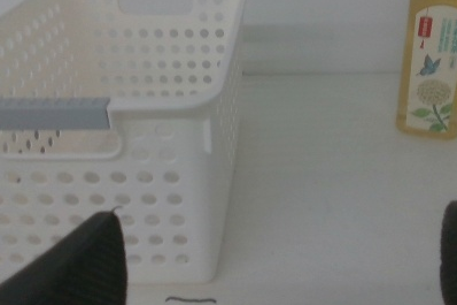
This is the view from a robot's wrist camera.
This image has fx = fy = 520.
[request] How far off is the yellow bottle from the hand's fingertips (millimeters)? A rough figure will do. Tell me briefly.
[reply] About 372 millimetres from the yellow bottle.
